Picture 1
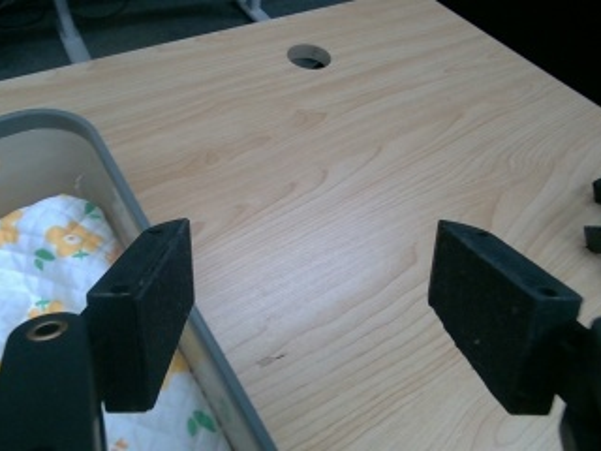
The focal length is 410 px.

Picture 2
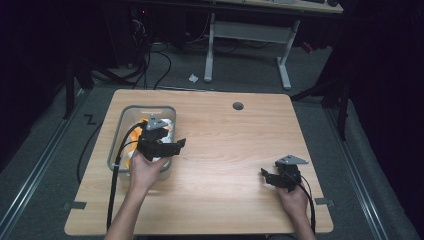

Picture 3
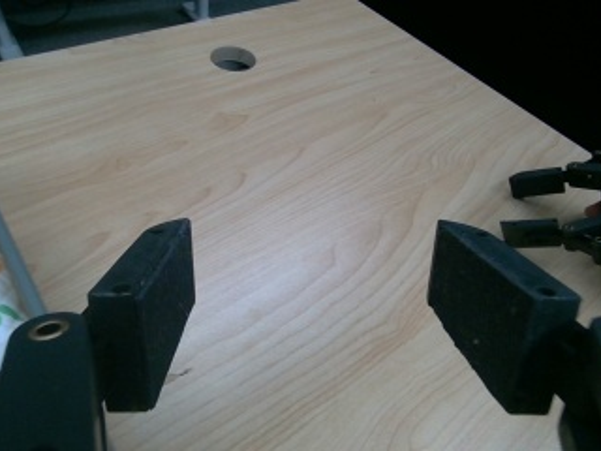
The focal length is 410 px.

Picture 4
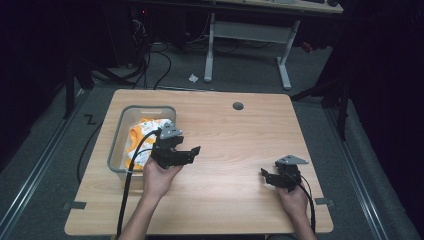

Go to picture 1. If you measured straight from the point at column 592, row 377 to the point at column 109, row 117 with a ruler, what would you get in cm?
37.9
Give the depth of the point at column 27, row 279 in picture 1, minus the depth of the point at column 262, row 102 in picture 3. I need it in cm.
-17.7
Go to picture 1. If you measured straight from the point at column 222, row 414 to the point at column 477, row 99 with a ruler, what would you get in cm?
41.5
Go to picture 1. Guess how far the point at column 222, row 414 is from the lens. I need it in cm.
18.5
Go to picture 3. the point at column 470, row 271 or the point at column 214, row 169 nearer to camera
point at column 470, row 271
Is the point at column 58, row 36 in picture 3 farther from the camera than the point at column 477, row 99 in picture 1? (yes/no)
Yes.
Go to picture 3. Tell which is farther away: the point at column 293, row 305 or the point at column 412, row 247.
point at column 412, row 247
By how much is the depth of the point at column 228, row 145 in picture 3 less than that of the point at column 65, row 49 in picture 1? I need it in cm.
106.4
